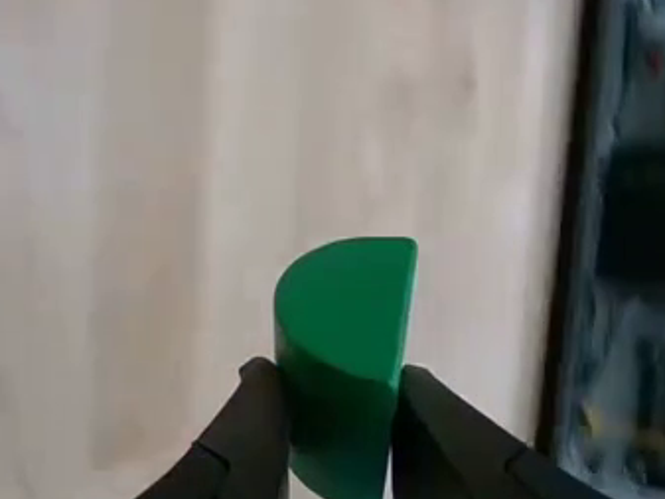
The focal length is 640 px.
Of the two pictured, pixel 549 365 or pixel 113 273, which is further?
pixel 549 365

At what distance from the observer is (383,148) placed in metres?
0.34

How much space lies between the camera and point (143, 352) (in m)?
0.25

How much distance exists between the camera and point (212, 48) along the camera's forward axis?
0.26 m

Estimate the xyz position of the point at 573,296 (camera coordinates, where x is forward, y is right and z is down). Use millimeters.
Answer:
(472, 172, 35)

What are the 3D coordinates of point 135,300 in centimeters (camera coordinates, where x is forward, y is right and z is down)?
(24.7, -7.8, 2.0)

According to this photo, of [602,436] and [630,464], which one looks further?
[630,464]

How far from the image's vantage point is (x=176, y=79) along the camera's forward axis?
25.3 cm

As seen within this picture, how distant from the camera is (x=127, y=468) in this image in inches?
9.84

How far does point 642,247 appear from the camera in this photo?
2.37m

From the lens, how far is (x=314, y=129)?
0.31 meters

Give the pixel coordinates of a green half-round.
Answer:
[344,365]

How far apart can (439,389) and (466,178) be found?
31.3 centimetres

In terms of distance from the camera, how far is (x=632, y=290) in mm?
2488

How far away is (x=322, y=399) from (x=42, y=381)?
16.5cm

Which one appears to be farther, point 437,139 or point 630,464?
point 630,464

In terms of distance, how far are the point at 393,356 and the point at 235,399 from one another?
0.082ft

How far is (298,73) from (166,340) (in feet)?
0.44
